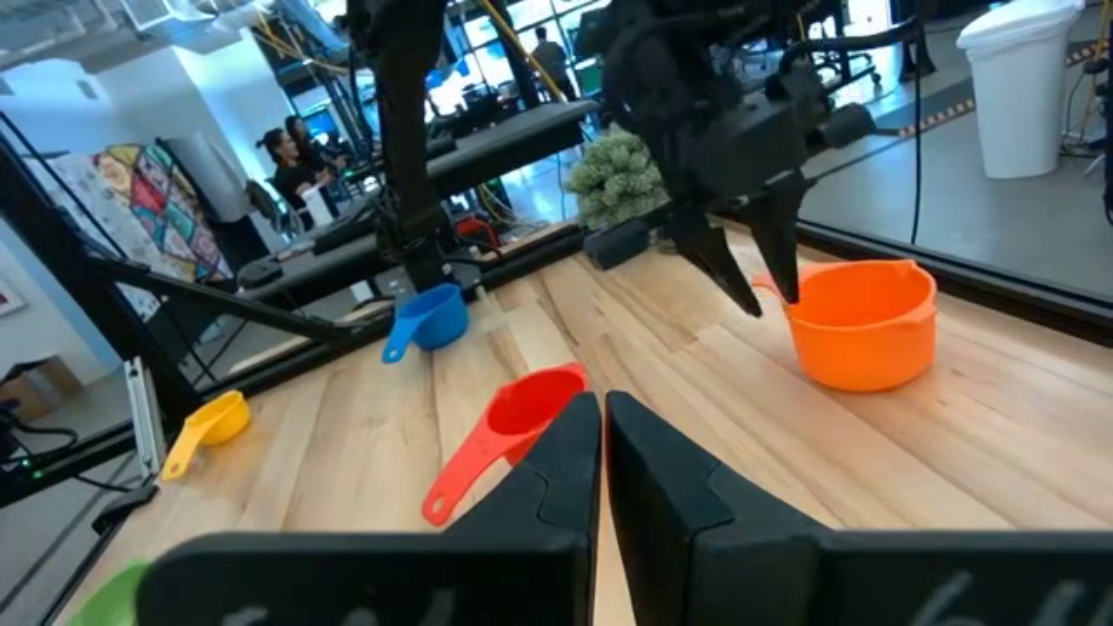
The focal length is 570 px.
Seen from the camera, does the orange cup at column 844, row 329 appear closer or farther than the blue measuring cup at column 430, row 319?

closer

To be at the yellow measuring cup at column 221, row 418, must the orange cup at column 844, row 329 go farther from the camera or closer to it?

farther

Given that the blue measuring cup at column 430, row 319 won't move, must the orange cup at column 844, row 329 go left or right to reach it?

left

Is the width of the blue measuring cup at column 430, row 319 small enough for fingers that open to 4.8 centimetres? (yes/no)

no

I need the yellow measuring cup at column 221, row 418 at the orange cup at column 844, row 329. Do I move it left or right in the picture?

right

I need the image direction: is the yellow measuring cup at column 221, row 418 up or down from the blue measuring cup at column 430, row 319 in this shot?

down

